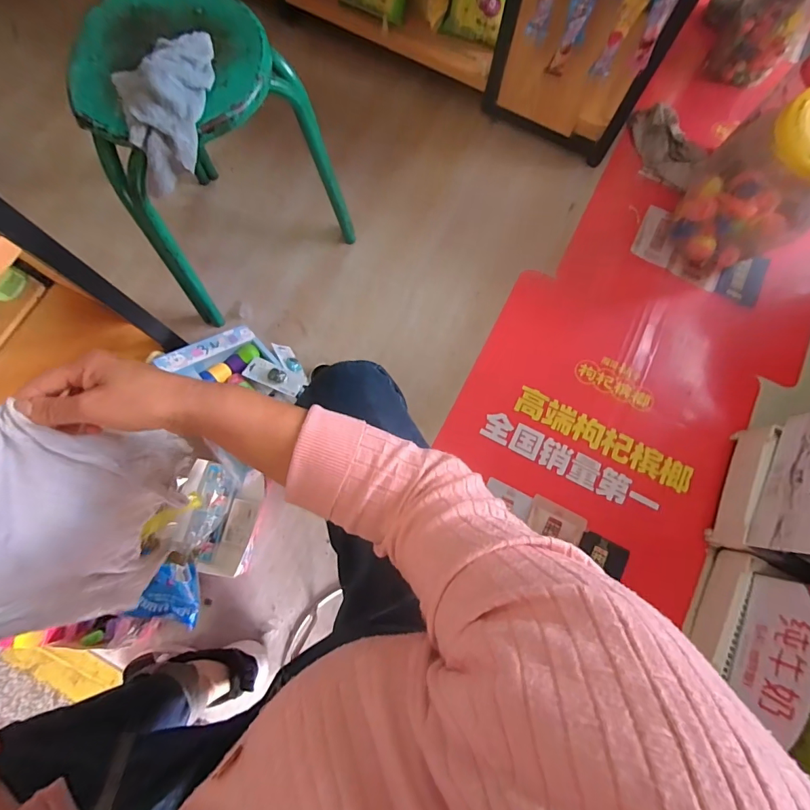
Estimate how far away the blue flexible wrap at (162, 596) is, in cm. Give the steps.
Opposite edges: (124, 614), (199, 614)
Physical span: about 12.4 cm
Span in the image = 199 - 124 = 75 px
Focal length: about 420 px
Distance from the camera = focal length * physical span / span in the image = 420 * 12.4 / 75 = 69.4 cm
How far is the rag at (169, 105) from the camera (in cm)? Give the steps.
Opposite edges: (163, 37), (163, 197)
Physical span: about 20.8 cm
Span in the image = 197 - 37 = 160 px
Distance from the camera = focal length * physical span / span in the image = 420 * 20.8 / 160 = 54.6 cm
